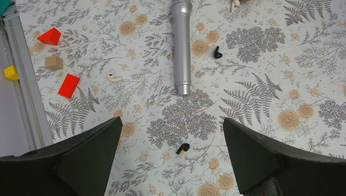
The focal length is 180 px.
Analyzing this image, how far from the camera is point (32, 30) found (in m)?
0.44

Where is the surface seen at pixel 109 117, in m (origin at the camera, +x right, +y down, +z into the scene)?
(-0.139, 0.038, 0.376)

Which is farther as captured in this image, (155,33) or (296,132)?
(155,33)

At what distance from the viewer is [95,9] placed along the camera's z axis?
441 mm

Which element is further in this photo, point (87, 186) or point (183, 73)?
point (183, 73)

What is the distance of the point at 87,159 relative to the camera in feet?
0.30

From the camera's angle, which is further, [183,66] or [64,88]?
[64,88]

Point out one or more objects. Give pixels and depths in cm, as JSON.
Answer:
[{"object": "yellow cube", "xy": [11, 73], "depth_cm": 43.7}, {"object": "silver microphone", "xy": [181, 45], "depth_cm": 36.8}, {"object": "white earbud", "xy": [114, 78], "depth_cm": 39.5}, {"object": "wooden cube", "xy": [54, 63], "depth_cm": 38.9}]

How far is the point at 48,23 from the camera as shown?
1.448 ft

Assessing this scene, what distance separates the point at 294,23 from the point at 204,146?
345mm

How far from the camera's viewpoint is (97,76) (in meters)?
0.40

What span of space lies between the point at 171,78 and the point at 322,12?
377 millimetres

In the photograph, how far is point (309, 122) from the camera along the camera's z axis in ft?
1.14

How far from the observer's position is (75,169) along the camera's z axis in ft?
0.27

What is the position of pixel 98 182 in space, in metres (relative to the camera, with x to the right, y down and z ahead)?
(-0.046, 0.050, 0.106)

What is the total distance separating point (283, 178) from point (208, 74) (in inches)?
12.87

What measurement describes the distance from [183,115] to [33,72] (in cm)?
37.9

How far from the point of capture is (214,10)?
1.364 feet
